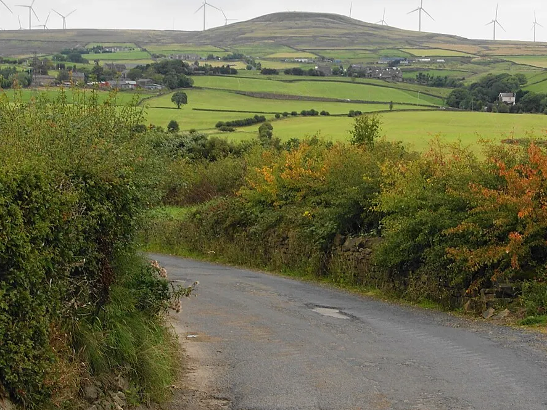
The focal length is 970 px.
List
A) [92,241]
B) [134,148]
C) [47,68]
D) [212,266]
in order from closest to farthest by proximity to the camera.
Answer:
[92,241], [134,148], [212,266], [47,68]

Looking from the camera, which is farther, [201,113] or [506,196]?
[201,113]

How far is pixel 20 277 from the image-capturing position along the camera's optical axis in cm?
832

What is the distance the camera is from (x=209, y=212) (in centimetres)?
3645

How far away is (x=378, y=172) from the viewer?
2799cm

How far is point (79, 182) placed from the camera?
1035cm

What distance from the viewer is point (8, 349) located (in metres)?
8.09

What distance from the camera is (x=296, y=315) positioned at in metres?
19.6

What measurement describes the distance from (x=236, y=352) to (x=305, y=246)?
14939 millimetres

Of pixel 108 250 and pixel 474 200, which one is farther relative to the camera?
pixel 474 200

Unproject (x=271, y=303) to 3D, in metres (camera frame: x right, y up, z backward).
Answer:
(-0.05, -2.21, -21.63)

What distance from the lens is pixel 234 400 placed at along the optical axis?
39.0ft

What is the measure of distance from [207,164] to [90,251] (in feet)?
112

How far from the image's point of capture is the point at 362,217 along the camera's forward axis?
2803 centimetres

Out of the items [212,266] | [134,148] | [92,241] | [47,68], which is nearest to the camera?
[92,241]

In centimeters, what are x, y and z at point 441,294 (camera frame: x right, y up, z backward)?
(395, -210, -2270)

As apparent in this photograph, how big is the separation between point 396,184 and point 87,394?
1661 cm

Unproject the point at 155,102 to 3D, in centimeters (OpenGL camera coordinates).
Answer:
(-915, 794, -7617)

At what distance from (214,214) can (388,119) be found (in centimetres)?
3488

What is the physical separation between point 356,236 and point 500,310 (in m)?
7.59

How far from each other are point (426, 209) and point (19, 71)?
9.74 metres

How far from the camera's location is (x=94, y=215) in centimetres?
1052

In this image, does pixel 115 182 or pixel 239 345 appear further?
pixel 239 345
